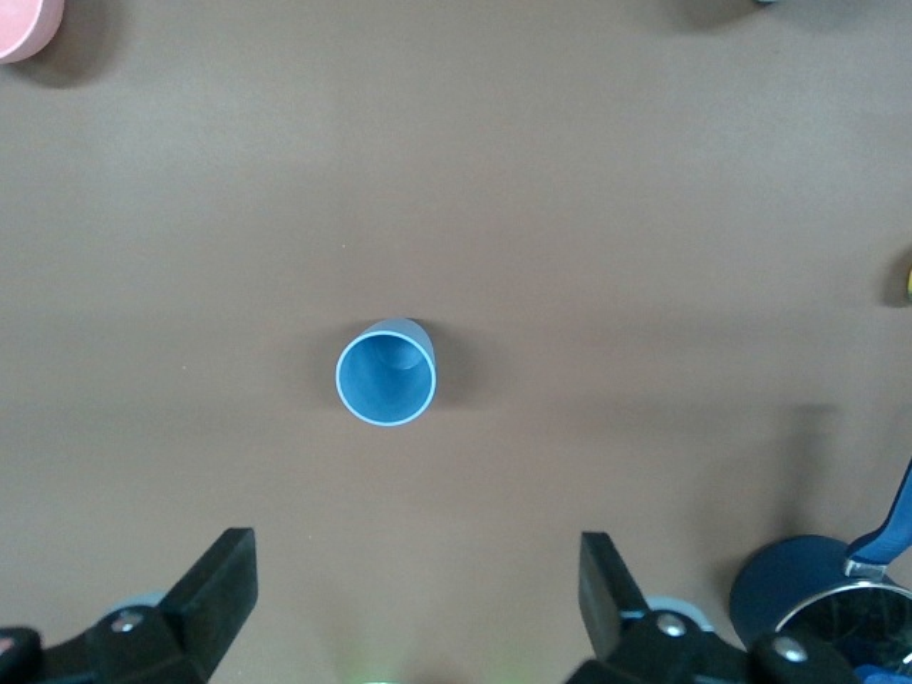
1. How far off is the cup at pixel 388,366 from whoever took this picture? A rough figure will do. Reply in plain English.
The picture puts the cup at pixel 388,366 at a depth of 53 cm.
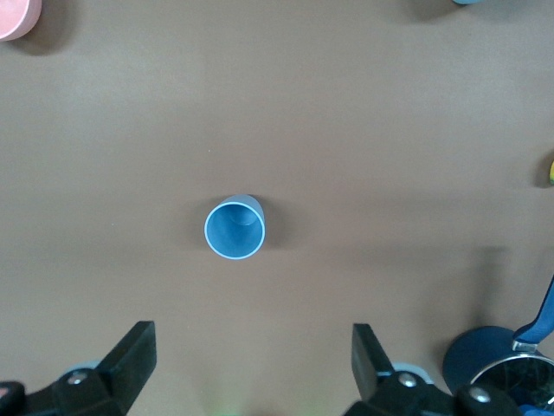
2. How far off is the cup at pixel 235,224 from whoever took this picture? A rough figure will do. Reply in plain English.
The picture puts the cup at pixel 235,224 at a depth of 53 cm.
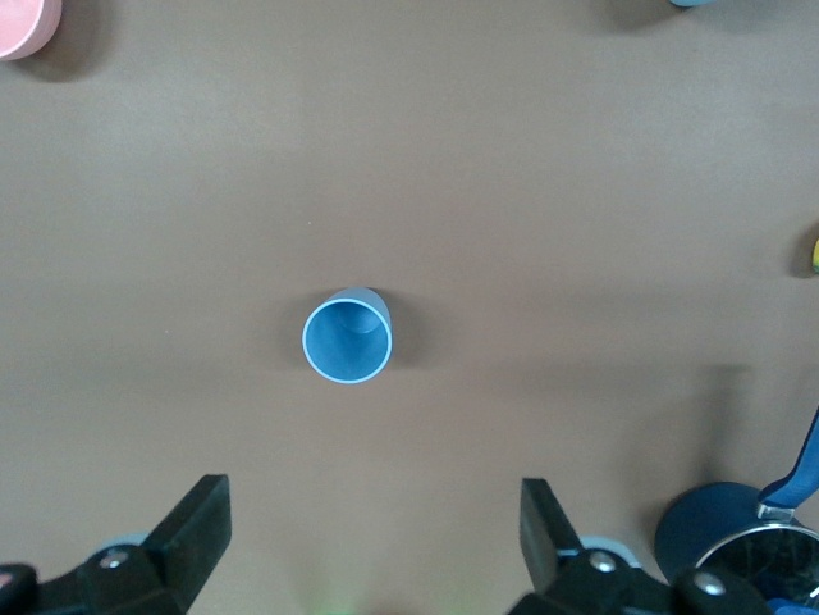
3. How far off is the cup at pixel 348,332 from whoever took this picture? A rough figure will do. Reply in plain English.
The picture puts the cup at pixel 348,332 at a depth of 53 cm.
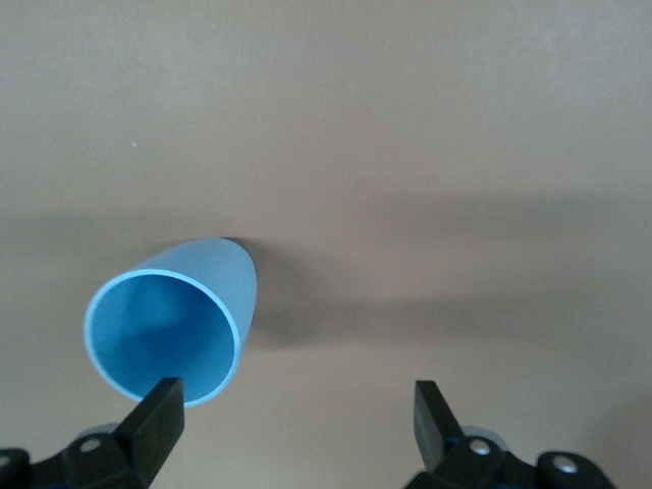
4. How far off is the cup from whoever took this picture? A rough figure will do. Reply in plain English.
The picture puts the cup at a depth of 27 cm.
